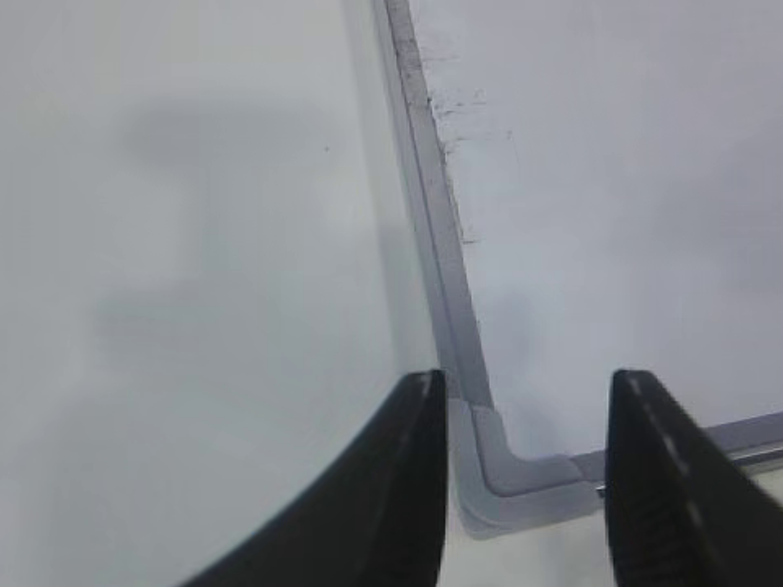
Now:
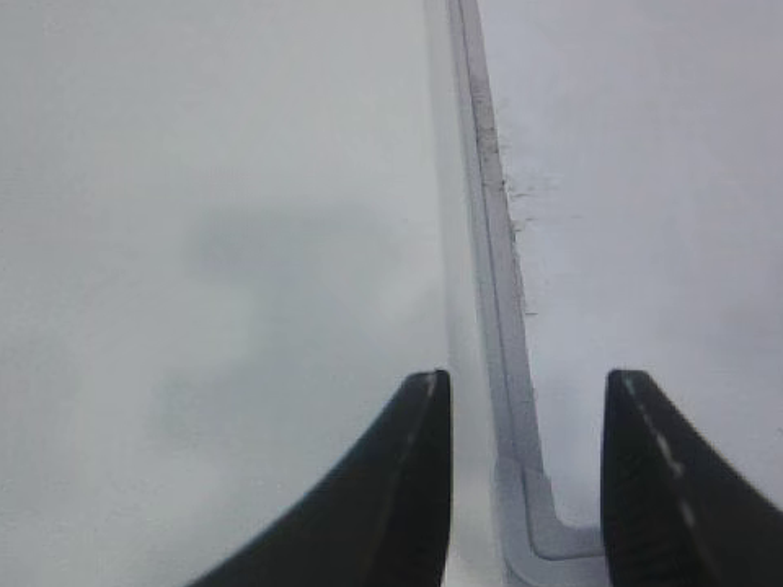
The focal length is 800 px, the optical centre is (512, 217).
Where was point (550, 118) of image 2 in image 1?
[474, 23]
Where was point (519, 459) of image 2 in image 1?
[466, 394]
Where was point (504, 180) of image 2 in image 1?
[430, 97]
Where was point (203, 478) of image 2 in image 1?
[132, 447]
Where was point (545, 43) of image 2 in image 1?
out of view
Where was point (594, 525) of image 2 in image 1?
[548, 457]
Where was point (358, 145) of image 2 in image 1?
[265, 69]
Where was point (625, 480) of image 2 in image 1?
on the gripper
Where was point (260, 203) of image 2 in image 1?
[161, 141]
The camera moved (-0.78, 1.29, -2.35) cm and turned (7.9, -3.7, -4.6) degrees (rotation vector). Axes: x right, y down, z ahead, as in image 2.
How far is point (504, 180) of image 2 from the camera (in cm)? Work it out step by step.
Match in image 1: (430, 97)
Lens distortion: small
Corrected for the turn = (430, 97) rotated by (-7.9, 3.7, 4.6) degrees = (488, 204)
Shift in y = 204 - 180 = 24 px
Pixels from centre = 204 - 217 = -13 px
Depth = (focal length * move down - pixels from centre * move ahead) / shift = (800 * 1.29 - (-13) * (-2.35)) / 24 = (1032 - 30.55) / 24 = 1001.45 / 24 = 41.7 cm
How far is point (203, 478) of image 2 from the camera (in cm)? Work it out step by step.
Match in image 1: (132, 447)
Lens distortion: small
Corrected for the turn = (132, 447) rotated by (-7.9, 3.7, 4.6) degrees = (156, 533)
Shift in y = 533 - 478 = 55 px
Pixels from centre = 533 - 217 = 316 px
Depth = (focal length * move down - pixels from centre * move ahead) / shift = (800 * 1.29 - 316 * (-2.35)) / 55 = (1032 - (-742.6)) / 55 = 1774.6 / 55 = 32.3 cm
